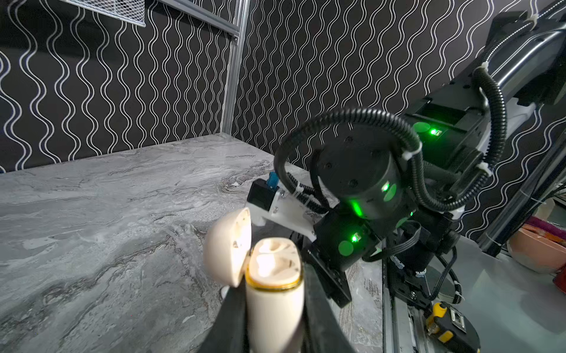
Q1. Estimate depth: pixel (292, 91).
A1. Approximately 30.6 inches.

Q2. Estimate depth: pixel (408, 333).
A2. Approximately 12.1 inches.

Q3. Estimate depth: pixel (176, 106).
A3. Approximately 28.0 inches.

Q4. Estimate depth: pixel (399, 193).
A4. Approximately 6.4 inches.

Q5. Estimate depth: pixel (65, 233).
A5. Approximately 12.2 inches.

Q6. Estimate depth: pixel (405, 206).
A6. Approximately 7.3 inches.

